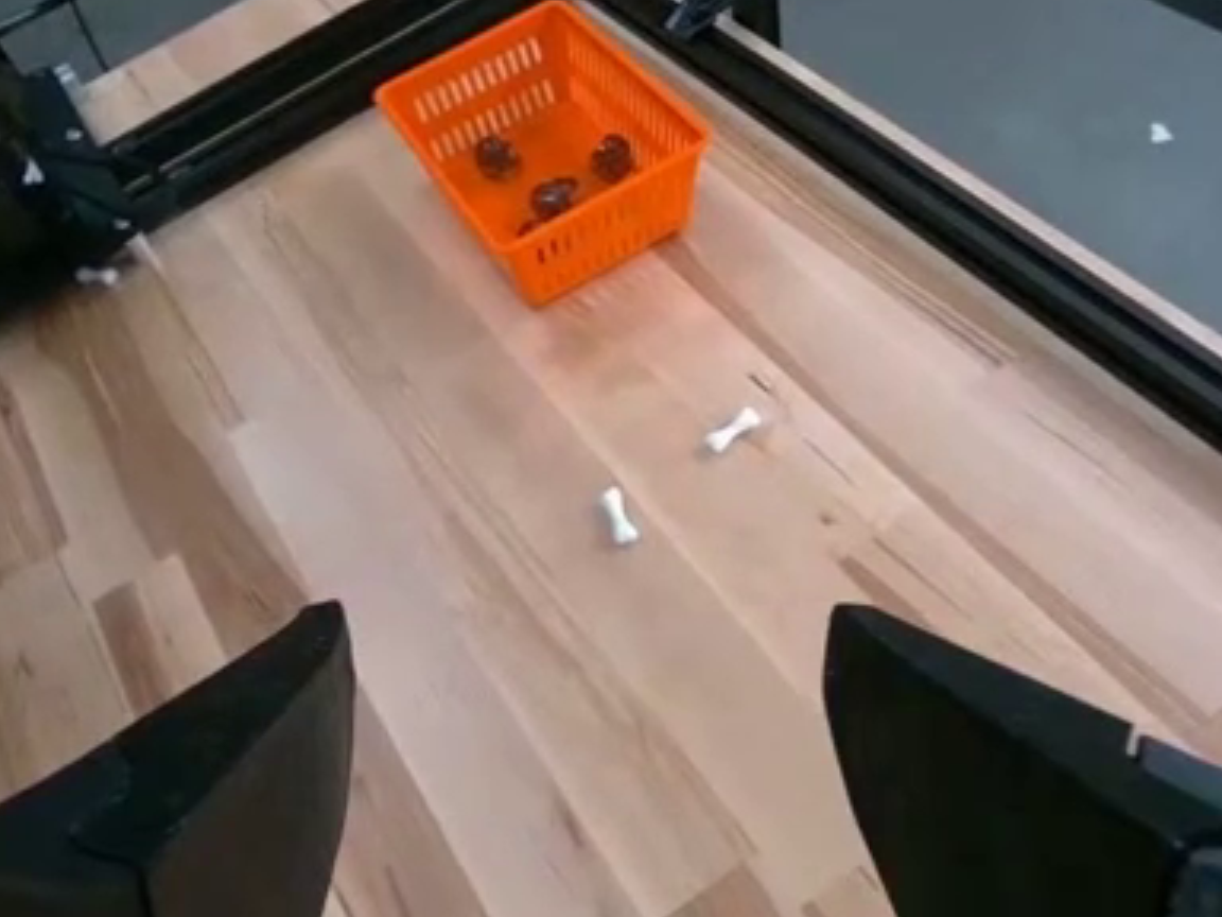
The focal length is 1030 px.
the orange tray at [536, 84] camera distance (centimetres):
56
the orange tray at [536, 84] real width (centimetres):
12
